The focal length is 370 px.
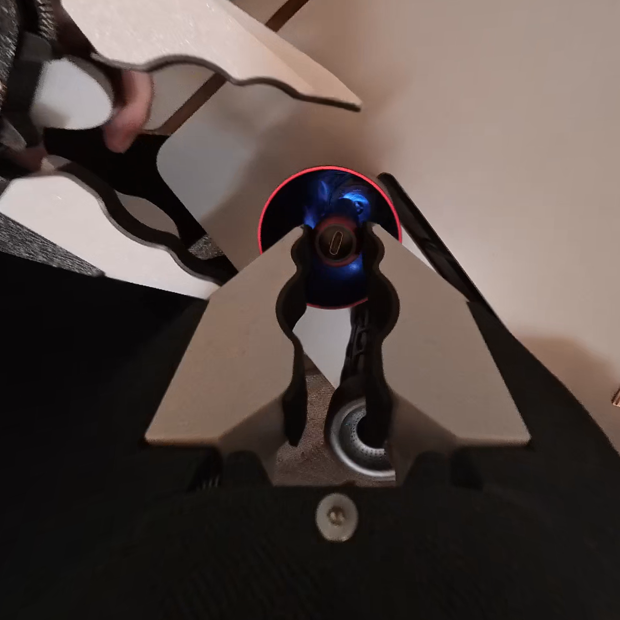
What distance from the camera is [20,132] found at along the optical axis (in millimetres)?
121

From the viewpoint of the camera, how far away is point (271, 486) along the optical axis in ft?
0.189

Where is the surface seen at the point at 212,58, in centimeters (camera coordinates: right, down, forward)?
(-3.2, -8.5, 11.5)

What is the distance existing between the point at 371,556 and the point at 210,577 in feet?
0.065

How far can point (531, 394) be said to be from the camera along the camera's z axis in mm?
70

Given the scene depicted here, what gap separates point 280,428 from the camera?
0.076 m

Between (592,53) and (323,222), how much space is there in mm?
303

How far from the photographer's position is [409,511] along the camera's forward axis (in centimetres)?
5.4

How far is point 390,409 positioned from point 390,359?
11 mm

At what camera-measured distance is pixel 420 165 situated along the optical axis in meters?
0.307

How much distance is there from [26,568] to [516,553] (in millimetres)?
63

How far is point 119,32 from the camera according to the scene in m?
0.108

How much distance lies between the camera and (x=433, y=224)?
323 millimetres

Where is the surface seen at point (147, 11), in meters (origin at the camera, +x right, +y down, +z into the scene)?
(-0.050, -0.093, 0.106)

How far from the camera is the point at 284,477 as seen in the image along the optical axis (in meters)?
1.400

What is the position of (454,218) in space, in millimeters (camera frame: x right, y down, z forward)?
(134, -85, 317)

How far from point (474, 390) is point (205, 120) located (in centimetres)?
34.8

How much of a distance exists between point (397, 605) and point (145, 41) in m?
0.149

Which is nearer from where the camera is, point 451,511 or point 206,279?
point 451,511
